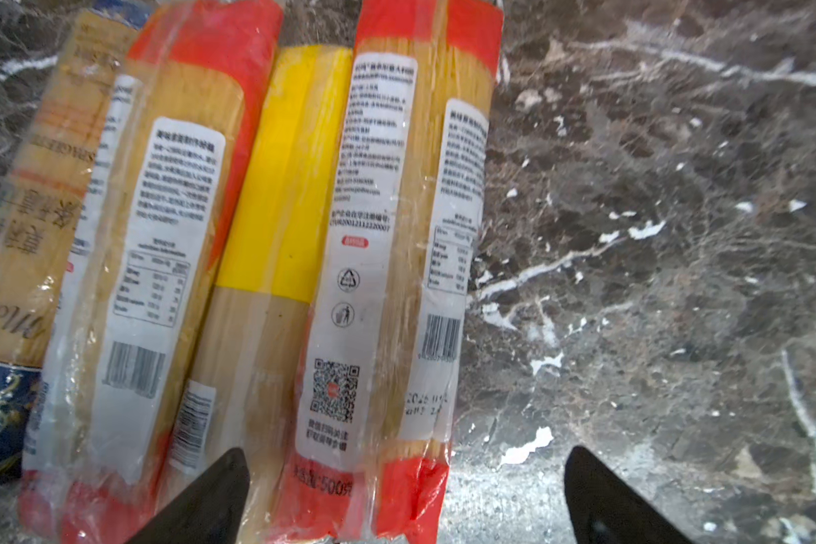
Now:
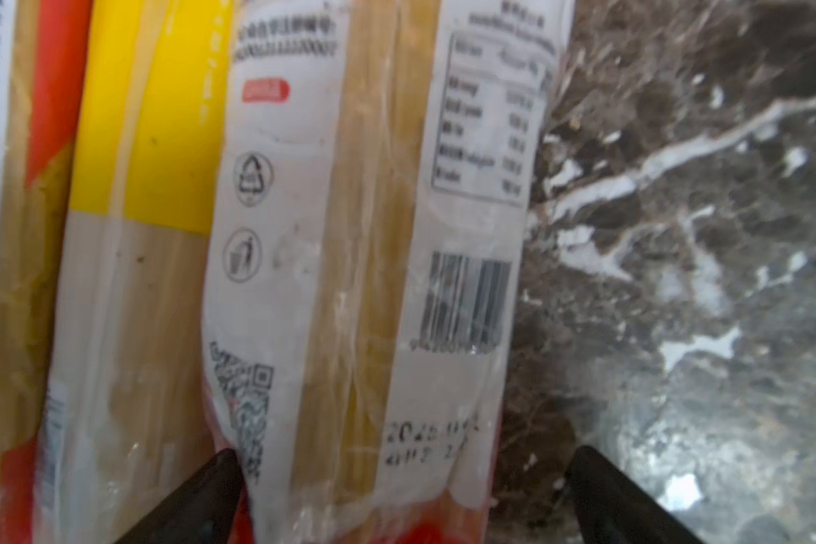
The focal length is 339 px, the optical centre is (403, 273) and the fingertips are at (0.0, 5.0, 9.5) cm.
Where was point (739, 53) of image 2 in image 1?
[555, 229]
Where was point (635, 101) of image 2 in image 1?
[514, 245]
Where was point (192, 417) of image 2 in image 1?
[293, 403]
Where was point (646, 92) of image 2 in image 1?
[519, 242]
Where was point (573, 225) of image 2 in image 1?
[489, 302]
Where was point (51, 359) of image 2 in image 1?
[190, 374]
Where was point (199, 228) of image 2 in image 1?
[305, 299]
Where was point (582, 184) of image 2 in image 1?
[493, 282]
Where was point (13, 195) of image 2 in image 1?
[197, 279]
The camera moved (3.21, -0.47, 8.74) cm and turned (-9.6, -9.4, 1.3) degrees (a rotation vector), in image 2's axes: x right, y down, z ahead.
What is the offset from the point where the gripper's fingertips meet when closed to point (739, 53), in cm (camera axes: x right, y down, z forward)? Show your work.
Same point in image 1: (555, 229)
Lens distortion: small
Corrected for the turn = (555, 229) rotated by (9.6, 9.4, -1.3) degrees = (634, 157)
Parallax in x = 634 - 739 = -105 px
Pixels from centre = 634 - 403 = 231 px
Depth = (focal length · move right - pixels from centre · move ahead) / parallax = (339 · 3.21 - 231 · 8.74) / (-105) = (1088.19 - 2018.94) / (-105) = -930.75 / (-105) = 8.9 cm
Right of the camera ≈ 8.8 cm
Down from the camera ≈ -5.4 cm
From the fingertips = (right, down, depth) - fingertips = (8.8, -5.4, 8.9) - (0.0, 5.0, 9.5) = (8.8, -10.4, -0.6) cm
Is that point where the fingertips would close? no
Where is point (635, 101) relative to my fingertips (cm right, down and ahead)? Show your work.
Same point in image 1: (514, 245)
Lens distortion: small, but non-square pixels can throw off triangulation
Depth ≈ 9.3 cm
Right of the camera ≈ 6.4 cm
Down from the camera ≈ -4.4 cm
From the fingertips = (right, down, depth) - fingertips = (6.4, -4.4, 9.3) - (0.0, 5.0, 9.5) = (6.4, -9.4, -0.2) cm
Is that point where the fingertips would close? no
